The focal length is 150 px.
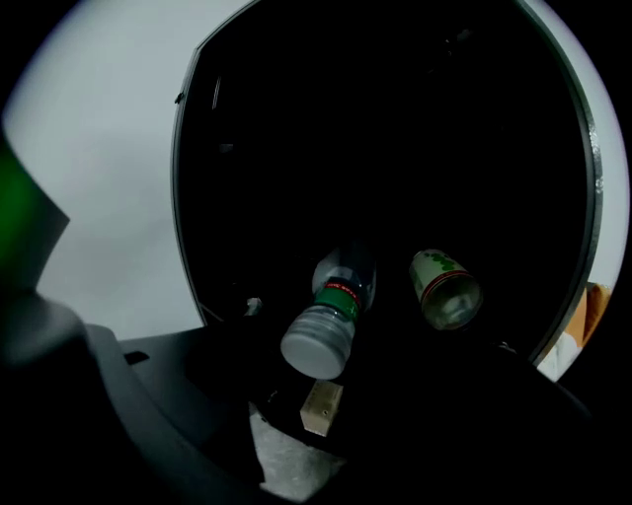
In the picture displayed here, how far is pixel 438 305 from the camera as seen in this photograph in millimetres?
106

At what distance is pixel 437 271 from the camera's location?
12.3cm

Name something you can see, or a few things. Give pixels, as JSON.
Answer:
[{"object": "open black fridge", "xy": [395, 148]}, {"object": "grey-capped bottle", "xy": [331, 317]}]
